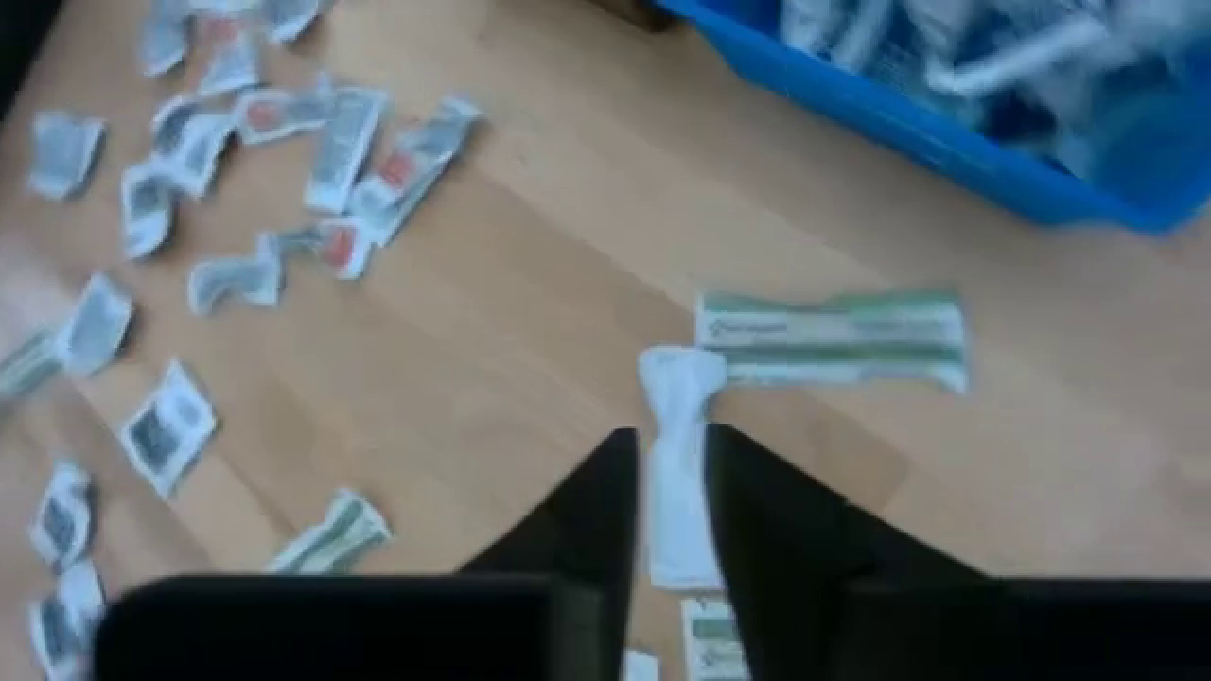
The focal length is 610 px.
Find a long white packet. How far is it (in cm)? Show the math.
Pixel: (676, 464)
Endpoints: (682, 347), (682, 591)
Size in the image = 591 - 347 = 244 px
Actual size ≈ 8.9 cm
Distance = focal length · actual size / size in the image = 610 · 8.9 / 244 = 22.2 cm
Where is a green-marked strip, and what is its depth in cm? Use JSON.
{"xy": [831, 339], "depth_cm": 21.1}
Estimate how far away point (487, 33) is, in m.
0.282
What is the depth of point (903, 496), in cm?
19.8
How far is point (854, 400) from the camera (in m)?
0.207
